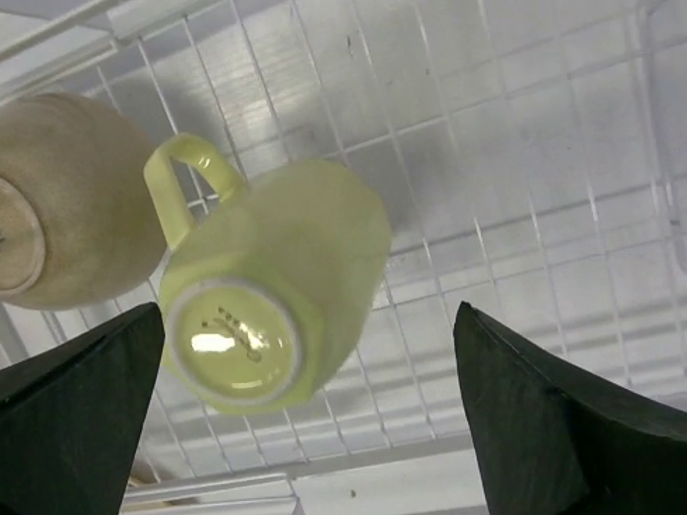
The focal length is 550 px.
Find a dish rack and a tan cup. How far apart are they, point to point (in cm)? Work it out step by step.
Dish rack: pixel (536, 82), depth ~ 28.0 cm
Tan cup: pixel (44, 212), depth ~ 23.9 cm
Difference in the image plane ~ 24.0 cm
Depth difference = 28.0 - 23.9 = 4.1 cm
Straight-line distance = sqrt(difference in the image plane**2 + depth difference**2) = sqrt(24.0**2 + 4.1**2) = 24.3 cm
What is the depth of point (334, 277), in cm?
19.3
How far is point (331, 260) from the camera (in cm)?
19.8
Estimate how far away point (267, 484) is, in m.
0.33
